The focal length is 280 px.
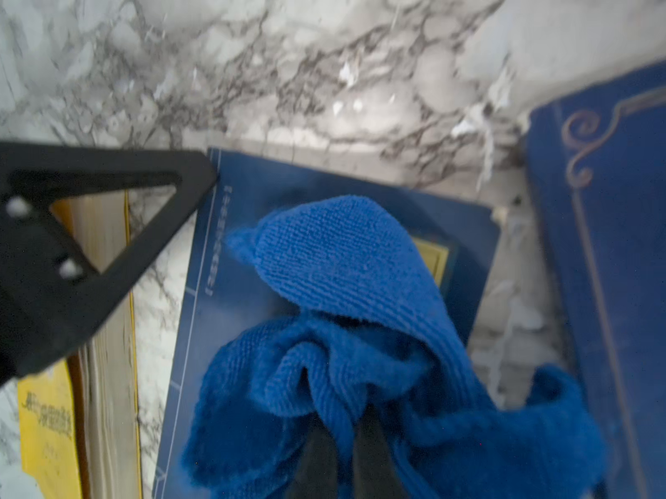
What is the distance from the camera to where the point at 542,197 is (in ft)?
0.239

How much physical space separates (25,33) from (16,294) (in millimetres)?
287

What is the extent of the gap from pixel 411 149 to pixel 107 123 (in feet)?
0.662

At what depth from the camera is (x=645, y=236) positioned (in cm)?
6.3

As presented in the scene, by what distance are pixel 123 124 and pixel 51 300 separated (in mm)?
133

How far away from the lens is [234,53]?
134 millimetres

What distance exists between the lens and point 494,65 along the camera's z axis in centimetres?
8.7

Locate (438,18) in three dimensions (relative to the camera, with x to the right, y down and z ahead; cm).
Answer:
(3.6, -7.2, 9.3)

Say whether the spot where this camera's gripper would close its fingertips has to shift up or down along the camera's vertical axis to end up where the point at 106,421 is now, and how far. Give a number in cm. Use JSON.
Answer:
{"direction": "down", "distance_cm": 5.4}

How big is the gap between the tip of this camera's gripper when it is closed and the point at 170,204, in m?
0.098

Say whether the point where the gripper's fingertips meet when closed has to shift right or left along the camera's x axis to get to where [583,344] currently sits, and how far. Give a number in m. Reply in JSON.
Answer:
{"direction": "right", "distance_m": 0.063}

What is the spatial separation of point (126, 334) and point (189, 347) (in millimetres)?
61

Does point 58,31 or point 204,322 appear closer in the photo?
point 204,322

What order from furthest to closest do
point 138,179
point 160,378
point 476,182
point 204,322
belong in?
point 160,378
point 204,322
point 138,179
point 476,182

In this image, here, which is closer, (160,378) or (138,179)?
(138,179)

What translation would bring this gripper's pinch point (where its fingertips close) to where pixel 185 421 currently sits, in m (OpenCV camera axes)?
(-0.084, 0.040, 0.063)

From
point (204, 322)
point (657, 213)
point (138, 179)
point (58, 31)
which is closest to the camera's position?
point (657, 213)

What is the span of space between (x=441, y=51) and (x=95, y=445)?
0.898 feet

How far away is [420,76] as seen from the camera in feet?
0.317

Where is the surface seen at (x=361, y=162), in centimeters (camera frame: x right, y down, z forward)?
(1.1, -3.1, 10.8)

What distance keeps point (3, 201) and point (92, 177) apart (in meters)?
0.025

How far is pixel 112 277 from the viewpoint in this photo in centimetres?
9.8

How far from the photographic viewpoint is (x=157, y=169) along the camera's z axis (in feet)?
0.372

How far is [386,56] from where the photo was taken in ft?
0.334

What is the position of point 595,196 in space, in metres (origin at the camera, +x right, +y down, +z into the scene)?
(0.064, -0.012, 0.067)

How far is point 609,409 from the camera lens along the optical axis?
7.0 centimetres

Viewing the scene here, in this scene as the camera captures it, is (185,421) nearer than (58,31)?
Yes
